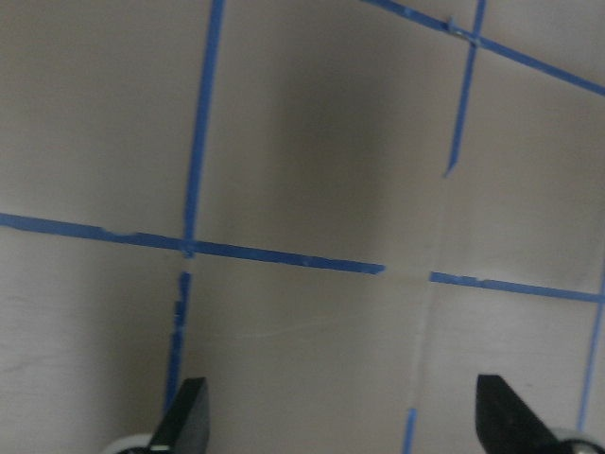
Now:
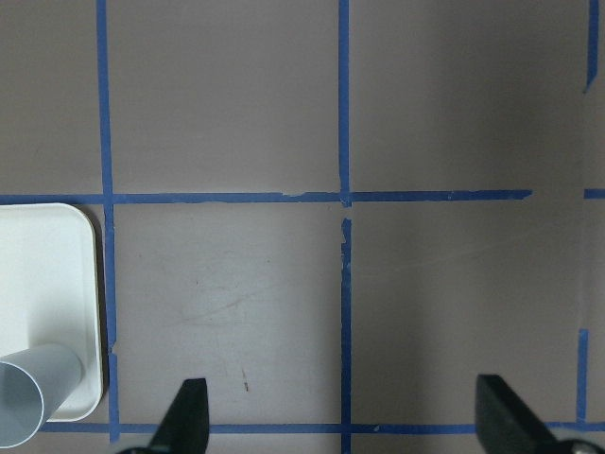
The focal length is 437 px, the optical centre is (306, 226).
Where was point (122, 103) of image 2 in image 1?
out of view
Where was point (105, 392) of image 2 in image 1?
out of view
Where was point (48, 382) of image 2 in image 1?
out of view
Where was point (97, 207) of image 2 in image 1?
out of view
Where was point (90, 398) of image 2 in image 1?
out of view
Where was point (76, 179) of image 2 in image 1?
out of view
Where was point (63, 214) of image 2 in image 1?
out of view
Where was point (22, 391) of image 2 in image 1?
out of view
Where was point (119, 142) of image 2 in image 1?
out of view
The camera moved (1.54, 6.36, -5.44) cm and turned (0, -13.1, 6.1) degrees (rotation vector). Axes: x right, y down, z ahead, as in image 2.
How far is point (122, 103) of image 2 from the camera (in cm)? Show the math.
In image 1: out of view, so can't triangulate
Depth by eye ≈ 43.9 cm
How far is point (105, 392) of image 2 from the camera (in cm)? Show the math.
In image 1: out of view, so can't triangulate
Depth by eye ≈ 45.7 cm
